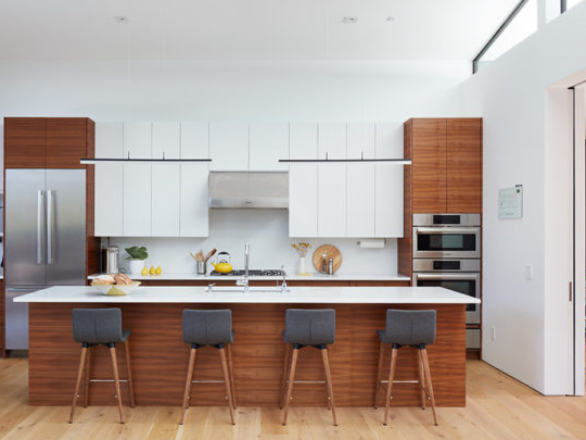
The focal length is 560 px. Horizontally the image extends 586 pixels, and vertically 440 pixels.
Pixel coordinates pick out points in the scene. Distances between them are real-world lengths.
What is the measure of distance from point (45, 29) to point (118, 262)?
264cm

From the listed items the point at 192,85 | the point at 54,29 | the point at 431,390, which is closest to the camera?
the point at 431,390

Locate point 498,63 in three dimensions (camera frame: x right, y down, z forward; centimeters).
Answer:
(201, -153, 548)

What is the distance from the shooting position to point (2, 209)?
606cm

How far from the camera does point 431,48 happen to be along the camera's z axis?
618cm

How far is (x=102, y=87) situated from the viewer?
6.49m

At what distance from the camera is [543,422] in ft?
13.2

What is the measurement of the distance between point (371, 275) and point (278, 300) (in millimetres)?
2589

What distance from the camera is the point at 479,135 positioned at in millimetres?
5879

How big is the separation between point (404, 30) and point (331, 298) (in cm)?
303

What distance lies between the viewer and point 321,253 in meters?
6.59

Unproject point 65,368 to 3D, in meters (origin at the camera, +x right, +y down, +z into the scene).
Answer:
(-1.77, 1.16, 4.29)

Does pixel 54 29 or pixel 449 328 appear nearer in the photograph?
pixel 449 328

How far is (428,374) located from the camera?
4.01m

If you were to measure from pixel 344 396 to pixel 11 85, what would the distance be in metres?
5.17

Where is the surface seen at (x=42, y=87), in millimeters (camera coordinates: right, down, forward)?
(-2948, -1559, 6425)

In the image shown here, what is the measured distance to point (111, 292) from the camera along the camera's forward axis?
4253mm

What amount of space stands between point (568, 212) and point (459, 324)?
131cm

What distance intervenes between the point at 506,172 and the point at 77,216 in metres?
4.34

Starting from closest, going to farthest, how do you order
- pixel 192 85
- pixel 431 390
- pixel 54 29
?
pixel 431 390, pixel 54 29, pixel 192 85

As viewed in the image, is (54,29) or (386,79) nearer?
(54,29)

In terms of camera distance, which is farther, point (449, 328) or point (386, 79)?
point (386, 79)

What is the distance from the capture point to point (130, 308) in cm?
433
